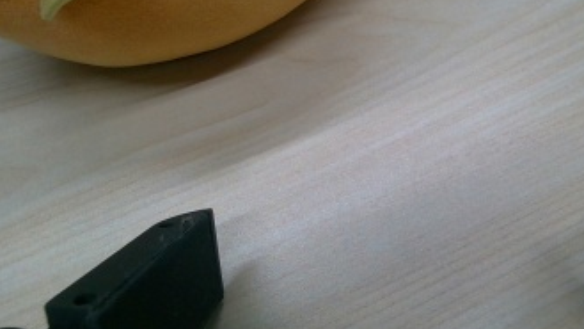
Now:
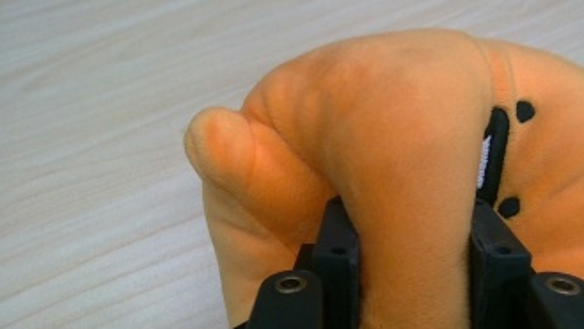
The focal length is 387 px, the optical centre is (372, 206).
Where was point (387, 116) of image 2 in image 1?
out of view
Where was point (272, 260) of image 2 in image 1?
out of view
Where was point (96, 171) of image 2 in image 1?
out of view
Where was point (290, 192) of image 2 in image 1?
out of view
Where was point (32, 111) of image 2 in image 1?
out of view
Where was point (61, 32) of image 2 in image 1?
out of view
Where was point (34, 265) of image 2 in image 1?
out of view
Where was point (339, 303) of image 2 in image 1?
out of view
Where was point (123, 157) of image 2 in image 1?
out of view
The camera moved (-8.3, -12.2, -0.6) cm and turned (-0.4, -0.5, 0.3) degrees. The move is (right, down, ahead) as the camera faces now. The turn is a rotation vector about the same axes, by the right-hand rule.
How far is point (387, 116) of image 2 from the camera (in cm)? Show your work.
Match in image 1: out of view, so can't triangulate
Estimated depth: about 8.5 cm
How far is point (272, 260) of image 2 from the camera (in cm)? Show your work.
Match in image 1: out of view, so can't triangulate
Estimated depth: about 11.8 cm
